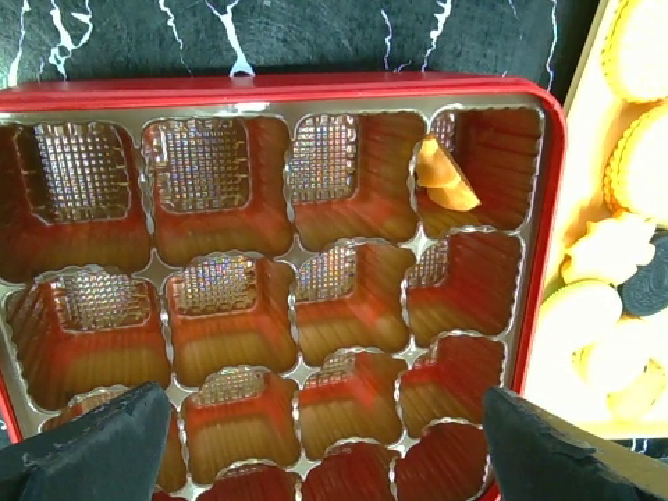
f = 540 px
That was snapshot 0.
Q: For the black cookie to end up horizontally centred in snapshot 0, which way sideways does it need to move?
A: left
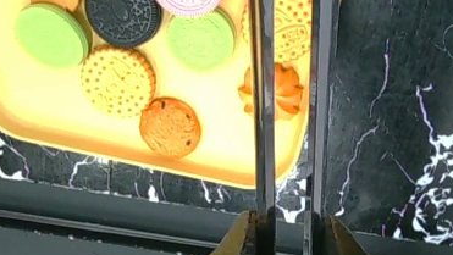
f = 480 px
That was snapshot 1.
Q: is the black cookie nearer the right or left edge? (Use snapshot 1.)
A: left
